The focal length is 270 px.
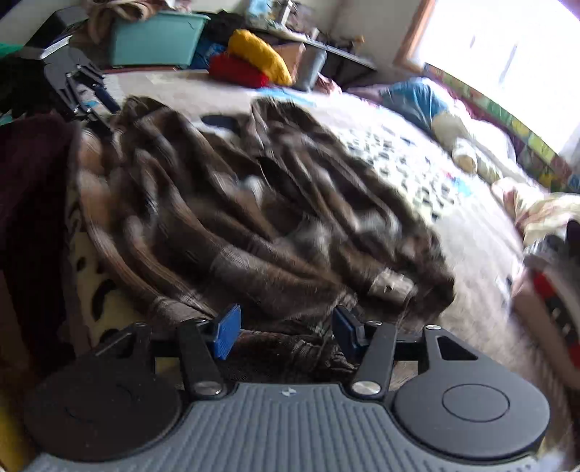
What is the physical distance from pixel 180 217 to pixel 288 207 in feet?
0.35

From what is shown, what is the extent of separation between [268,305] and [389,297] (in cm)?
9.9

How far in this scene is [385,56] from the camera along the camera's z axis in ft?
5.03

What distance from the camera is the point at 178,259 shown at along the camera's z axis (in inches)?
7.56

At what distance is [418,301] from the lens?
0.21 metres

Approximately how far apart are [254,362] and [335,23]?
100.20 inches

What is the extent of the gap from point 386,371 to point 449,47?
6.966 ft

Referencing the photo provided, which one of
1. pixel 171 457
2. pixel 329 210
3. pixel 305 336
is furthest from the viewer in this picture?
pixel 329 210

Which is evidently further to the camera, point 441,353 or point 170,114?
point 170,114

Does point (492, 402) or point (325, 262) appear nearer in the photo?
point (492, 402)

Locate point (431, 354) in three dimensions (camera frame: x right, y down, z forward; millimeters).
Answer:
(42, 31, 66)

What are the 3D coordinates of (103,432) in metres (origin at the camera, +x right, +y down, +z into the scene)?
(-0.037, 0.037, 0.035)

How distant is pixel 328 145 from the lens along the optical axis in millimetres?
421

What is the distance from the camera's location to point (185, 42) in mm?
976

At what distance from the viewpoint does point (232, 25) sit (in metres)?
1.04

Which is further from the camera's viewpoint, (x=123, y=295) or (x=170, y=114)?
(x=170, y=114)

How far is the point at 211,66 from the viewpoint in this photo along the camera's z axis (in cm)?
61.0

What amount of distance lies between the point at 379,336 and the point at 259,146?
306 mm

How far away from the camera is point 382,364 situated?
6.5 cm

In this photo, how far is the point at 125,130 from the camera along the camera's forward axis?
0.29 m

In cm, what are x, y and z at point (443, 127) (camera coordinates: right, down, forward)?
(72.1, -54.0, 100.0)

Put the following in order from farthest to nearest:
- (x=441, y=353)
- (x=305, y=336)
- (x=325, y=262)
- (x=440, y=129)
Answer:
(x=440, y=129), (x=325, y=262), (x=305, y=336), (x=441, y=353)

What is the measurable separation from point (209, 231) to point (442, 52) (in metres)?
2.06
